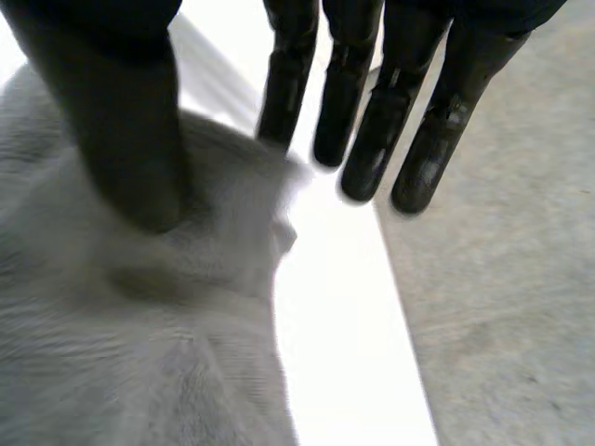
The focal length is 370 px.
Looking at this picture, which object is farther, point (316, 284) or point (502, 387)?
point (502, 387)

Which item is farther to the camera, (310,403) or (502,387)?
(502,387)

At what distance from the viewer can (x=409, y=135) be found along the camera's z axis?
73.8 centimetres

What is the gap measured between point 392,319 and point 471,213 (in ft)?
0.756

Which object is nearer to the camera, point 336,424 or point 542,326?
point 336,424

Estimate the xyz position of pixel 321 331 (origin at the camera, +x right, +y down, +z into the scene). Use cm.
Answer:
(2.7, 11.2, 36.7)

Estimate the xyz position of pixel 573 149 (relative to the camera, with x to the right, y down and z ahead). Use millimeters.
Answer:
(438, -111, 569)

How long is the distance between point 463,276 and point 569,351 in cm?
16.8

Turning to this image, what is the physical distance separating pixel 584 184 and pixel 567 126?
0.339ft

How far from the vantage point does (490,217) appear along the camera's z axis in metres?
0.605

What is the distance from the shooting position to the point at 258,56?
1.593 ft

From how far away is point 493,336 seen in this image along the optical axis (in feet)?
1.805

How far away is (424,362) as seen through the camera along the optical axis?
59.1 centimetres

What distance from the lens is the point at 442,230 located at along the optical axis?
2.106 ft

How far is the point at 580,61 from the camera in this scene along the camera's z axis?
1.981 ft

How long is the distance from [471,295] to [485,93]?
377 millimetres

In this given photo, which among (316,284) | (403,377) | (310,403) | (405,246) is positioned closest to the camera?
(310,403)

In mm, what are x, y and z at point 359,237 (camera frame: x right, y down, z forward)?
(101, 27, 568)

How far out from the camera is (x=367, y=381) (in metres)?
0.416

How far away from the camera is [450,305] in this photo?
23.52 inches

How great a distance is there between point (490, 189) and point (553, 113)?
15.8 centimetres

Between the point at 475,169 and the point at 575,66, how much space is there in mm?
228

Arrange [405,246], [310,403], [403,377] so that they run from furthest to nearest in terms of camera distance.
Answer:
[405,246] → [403,377] → [310,403]
